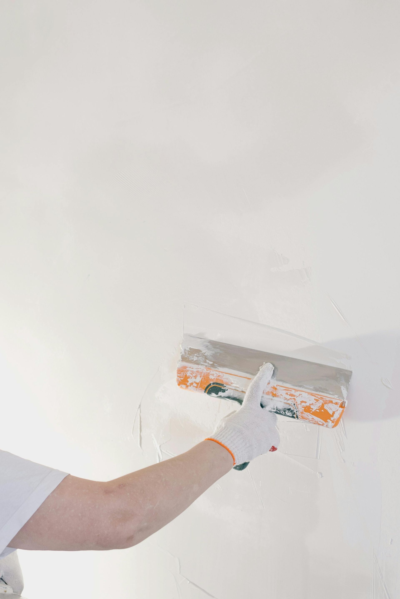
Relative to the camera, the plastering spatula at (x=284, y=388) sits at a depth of 959 mm.
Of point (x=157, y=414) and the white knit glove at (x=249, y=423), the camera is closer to the white knit glove at (x=249, y=423).
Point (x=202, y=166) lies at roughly 1020 mm from the camera.
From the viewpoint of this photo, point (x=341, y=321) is 920 mm away.
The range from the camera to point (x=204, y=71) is 978 mm.
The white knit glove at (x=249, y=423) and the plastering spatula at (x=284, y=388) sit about 99 mm from each other.
